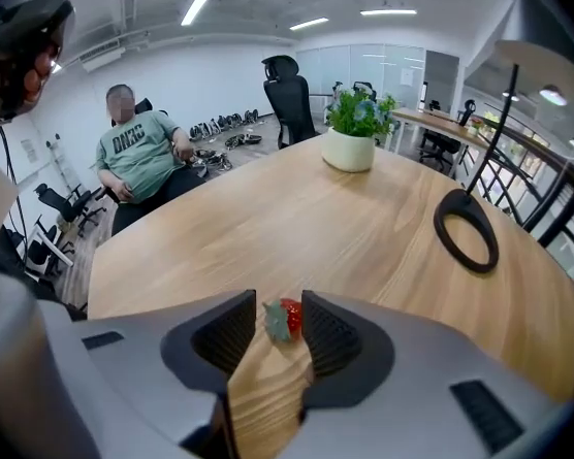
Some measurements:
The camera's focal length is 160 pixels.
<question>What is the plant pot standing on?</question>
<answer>It is standing on a light wooden tabletop.</answer>
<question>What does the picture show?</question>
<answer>A gripper's two jaws are around a small red and grey-green object over a wooden table, with a potted plant, a lamp and a seated person beyond.</answer>
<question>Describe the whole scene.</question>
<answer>A gripper with dark fingertips reaches over a light wooden table, with a small red and grey-green object between its tips. A white pot of green leaves and blue flowers stands at the far side of the table, and a lamp with a black ring base is on the right. Behind it is a bright office-like room with black chairs, another table and a person in a green T-shirt sitting on the left.</answer>
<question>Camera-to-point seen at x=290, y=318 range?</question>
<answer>5.3 inches</answer>
